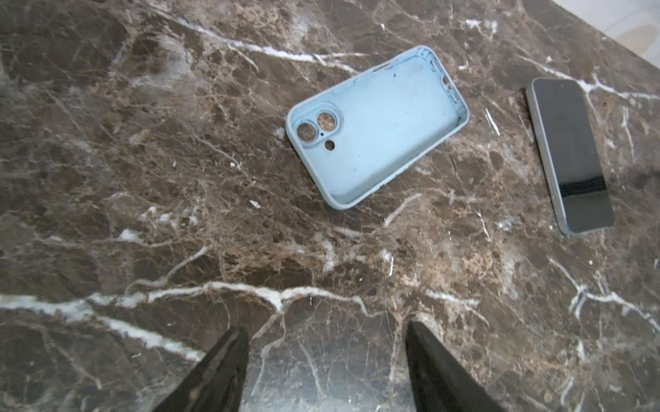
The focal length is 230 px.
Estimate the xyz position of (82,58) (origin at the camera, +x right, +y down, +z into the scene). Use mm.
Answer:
(-146, -82, 138)

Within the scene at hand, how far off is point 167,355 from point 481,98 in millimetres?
304

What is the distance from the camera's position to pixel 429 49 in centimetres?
19.9

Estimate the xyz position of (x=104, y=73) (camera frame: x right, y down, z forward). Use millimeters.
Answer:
(-134, -75, 139)

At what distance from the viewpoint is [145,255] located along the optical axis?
0.426 ft

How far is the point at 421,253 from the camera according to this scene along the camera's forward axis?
0.175 m

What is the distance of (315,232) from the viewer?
0.514ft

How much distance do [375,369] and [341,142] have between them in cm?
14.7

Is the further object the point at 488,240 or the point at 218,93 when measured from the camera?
the point at 488,240

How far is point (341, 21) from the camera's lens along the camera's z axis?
191 millimetres

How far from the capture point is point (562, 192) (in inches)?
8.55

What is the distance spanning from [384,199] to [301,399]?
13.2cm

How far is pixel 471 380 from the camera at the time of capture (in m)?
0.065

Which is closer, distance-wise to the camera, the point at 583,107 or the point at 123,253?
the point at 123,253

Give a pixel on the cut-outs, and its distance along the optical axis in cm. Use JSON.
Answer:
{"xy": [326, 121], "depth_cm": 17.3}

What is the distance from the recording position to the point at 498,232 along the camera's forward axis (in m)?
0.197

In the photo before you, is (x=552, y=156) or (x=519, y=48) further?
(x=519, y=48)

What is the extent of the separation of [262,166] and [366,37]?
0.458 feet
